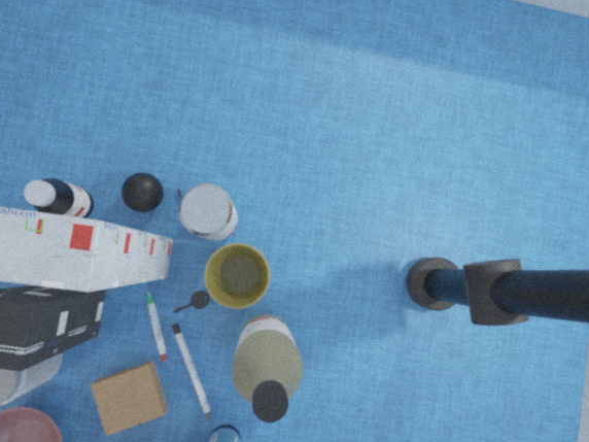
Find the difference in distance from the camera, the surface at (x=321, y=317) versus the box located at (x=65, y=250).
Looks like 31.5 centimetres.
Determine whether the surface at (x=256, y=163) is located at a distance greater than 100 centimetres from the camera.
nope
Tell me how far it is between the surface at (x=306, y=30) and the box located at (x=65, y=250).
It's about 51.8 centimetres.
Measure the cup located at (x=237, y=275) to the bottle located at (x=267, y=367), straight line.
I'd say 25.3 centimetres.
